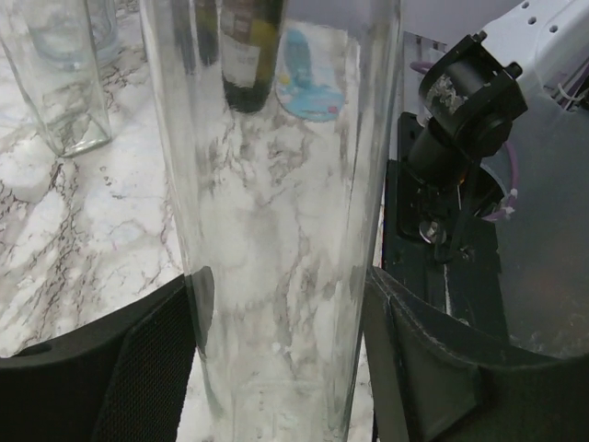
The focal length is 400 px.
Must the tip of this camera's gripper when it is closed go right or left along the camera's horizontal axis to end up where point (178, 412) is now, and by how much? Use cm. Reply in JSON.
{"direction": "left", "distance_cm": 2.7}

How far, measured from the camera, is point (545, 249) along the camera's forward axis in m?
0.43

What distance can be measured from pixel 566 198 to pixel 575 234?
5.9 cm

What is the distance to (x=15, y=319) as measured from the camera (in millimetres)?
279

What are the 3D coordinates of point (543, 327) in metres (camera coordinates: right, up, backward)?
(0.238, -0.102, -0.373)

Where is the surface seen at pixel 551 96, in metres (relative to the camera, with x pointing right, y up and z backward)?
(0.417, 0.202, -0.636)

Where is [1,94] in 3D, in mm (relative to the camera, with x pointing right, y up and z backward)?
(-288, 124, -393)

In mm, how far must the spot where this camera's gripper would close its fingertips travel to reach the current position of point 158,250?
215

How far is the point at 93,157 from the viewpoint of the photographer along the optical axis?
0.38 m

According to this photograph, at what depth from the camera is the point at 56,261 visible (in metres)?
0.31

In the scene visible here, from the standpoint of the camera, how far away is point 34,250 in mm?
310

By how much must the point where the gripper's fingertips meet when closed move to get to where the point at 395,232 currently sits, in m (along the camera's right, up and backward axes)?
(0.107, 0.009, -0.254)

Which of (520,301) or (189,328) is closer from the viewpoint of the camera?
(189,328)

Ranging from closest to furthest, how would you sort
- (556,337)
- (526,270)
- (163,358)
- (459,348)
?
(459,348)
(163,358)
(556,337)
(526,270)

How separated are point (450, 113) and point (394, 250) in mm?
136

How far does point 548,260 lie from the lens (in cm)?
42.6

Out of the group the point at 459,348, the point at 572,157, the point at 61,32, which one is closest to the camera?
the point at 459,348

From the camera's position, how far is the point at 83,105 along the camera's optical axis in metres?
0.36

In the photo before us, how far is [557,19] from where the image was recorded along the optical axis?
31.2 cm

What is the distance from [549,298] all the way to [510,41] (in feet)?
0.82

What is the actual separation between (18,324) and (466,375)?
1.037ft

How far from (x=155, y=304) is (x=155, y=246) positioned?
0.808 ft

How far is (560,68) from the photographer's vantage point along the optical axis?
1.088 ft

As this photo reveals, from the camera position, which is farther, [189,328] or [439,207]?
[439,207]

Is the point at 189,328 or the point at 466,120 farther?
the point at 466,120

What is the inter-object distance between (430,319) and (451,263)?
1.059 feet

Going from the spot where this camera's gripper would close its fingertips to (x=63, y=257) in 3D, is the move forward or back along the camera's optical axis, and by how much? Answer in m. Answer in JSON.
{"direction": "forward", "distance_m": 0.163}
